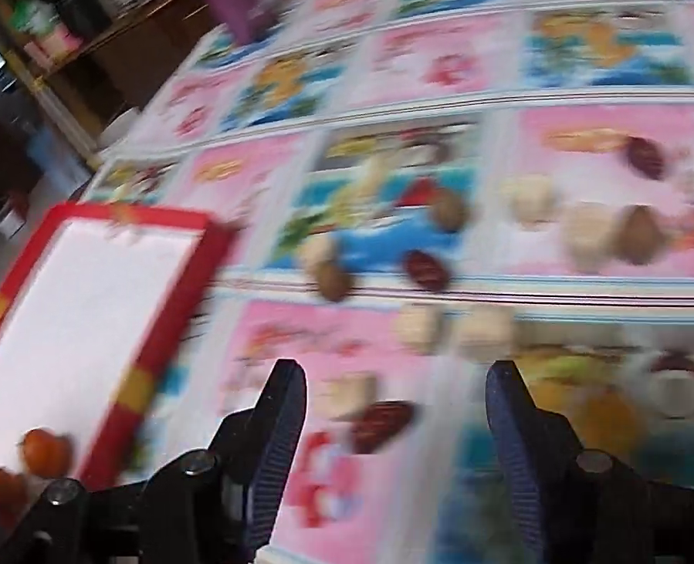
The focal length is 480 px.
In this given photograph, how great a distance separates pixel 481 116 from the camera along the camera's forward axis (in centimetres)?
28.3

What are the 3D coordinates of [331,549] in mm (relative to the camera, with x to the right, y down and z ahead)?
(-9, 111, 176)

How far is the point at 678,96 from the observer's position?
22.3cm

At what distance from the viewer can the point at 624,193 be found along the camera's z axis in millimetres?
208

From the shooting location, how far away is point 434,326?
0.217 meters

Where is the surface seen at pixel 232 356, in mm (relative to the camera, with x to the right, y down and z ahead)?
(-64, 42, 259)

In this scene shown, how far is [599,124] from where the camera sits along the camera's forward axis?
23.8cm

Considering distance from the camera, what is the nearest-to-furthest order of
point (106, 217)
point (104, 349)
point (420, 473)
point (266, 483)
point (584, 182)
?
point (266, 483), point (420, 473), point (584, 182), point (104, 349), point (106, 217)

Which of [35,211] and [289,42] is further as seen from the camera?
[35,211]

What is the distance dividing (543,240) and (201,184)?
281mm

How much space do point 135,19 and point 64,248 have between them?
1.290 meters

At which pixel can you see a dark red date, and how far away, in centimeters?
(382,424), 20.0 centimeters

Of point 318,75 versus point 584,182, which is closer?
point 584,182

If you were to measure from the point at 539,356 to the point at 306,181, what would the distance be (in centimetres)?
19.9

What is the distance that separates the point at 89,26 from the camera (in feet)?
4.584

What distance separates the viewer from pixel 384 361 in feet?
0.715

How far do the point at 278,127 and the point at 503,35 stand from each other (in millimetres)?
201

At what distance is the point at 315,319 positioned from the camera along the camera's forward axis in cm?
24.9
